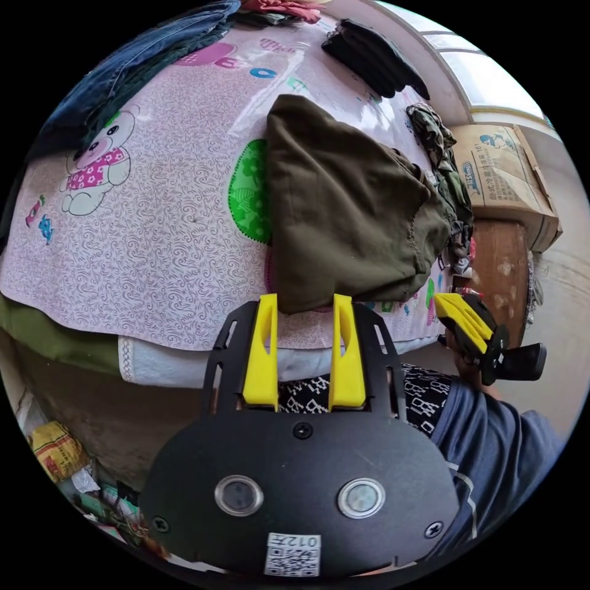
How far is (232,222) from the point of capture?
16.8 centimetres

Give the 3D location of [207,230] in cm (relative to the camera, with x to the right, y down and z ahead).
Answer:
(-9.2, -7.2, 15.6)

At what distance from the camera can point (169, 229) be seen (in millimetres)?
136

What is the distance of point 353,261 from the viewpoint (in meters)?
0.23

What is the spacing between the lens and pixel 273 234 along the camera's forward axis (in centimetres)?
18.3

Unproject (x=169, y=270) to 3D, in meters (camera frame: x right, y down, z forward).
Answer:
(-0.128, -0.030, 0.144)

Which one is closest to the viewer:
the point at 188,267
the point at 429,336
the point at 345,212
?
the point at 188,267

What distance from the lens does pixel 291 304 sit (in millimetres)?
198

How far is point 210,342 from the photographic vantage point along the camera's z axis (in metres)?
0.18

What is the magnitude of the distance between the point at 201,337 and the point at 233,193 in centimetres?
16.2

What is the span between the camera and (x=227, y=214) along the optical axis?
0.16 metres

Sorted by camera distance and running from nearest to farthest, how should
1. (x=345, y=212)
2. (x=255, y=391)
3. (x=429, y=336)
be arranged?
(x=255, y=391), (x=345, y=212), (x=429, y=336)

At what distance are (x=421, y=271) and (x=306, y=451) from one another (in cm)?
44.1

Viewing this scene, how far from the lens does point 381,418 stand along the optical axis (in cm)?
4.8

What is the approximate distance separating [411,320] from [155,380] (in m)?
0.64

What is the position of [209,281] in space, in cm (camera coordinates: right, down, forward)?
(-9.2, -2.0, 16.8)

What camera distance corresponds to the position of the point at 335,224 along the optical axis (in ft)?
0.69

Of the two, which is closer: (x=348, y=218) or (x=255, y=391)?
(x=255, y=391)

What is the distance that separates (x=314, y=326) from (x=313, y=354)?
48 mm

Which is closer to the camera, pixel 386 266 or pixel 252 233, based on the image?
pixel 252 233

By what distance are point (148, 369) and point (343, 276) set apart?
0.26 m

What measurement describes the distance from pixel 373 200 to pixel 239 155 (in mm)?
218
